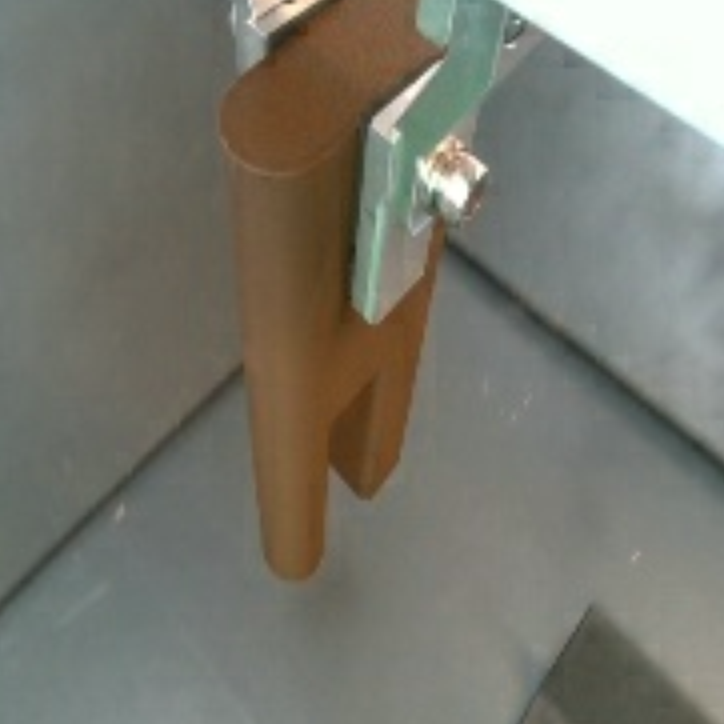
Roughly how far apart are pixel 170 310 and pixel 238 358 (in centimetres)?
4.8

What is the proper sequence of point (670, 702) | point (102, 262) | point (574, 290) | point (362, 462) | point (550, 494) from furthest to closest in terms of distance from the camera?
point (574, 290), point (550, 494), point (102, 262), point (670, 702), point (362, 462)

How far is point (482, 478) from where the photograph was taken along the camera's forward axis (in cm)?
35.6

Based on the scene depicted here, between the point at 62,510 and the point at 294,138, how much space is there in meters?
0.257

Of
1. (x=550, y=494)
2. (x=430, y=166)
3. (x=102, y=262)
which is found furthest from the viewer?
(x=550, y=494)

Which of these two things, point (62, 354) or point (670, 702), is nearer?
point (670, 702)

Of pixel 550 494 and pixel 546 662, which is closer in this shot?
pixel 546 662

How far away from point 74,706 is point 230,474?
116mm

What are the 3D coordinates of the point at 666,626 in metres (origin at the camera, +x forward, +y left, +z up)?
(0.326, -0.150, -0.098)

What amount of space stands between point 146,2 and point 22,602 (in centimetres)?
24.7

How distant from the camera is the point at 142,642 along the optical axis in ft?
0.982

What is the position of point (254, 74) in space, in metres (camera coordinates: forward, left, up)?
(0.126, 0.022, 0.044)

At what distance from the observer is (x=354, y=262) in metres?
0.140

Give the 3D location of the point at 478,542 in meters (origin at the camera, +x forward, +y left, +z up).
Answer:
(0.338, -0.060, -0.071)

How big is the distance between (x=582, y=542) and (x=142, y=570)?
23.1 centimetres

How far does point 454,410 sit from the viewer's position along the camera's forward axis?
375 millimetres

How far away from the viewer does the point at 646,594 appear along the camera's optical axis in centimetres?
33.3

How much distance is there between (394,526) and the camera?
1.112 feet

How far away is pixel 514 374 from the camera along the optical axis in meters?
0.390

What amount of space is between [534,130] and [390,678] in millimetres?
263

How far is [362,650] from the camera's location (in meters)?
0.307

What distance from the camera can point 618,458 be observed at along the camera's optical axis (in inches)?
14.48
